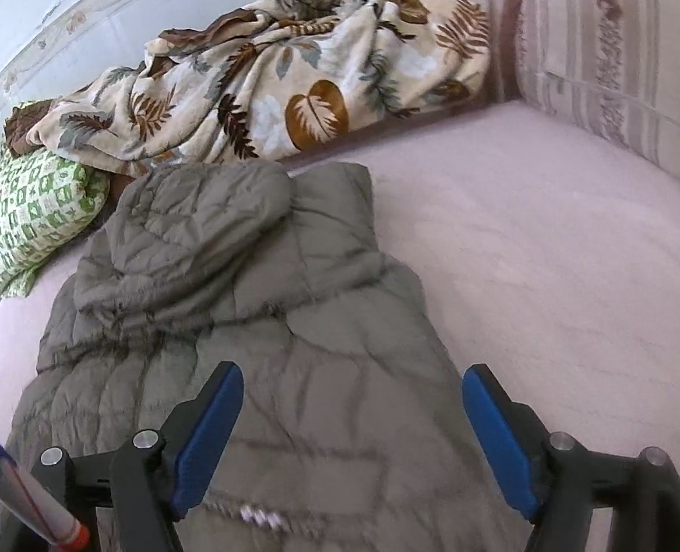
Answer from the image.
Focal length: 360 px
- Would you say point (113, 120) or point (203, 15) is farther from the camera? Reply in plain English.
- Out of point (113, 120) and point (203, 15), the one further from the camera is point (203, 15).
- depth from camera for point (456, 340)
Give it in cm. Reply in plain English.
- The z-distance from the camera to point (456, 340) is 27.0 cm.
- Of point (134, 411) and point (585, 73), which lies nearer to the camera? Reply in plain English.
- Of point (134, 411) and point (585, 73), the lower depth value goes to point (134, 411).
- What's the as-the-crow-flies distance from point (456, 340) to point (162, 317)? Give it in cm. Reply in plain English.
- Straight-line distance, point (456, 340) to point (162, 317): 25.9 cm.
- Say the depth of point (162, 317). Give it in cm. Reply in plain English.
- From the viewpoint of this photo, point (162, 317) is 30.3 cm away.
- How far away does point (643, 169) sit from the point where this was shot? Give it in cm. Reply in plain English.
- Measured from the camera, point (643, 169) is 33.9 cm away.
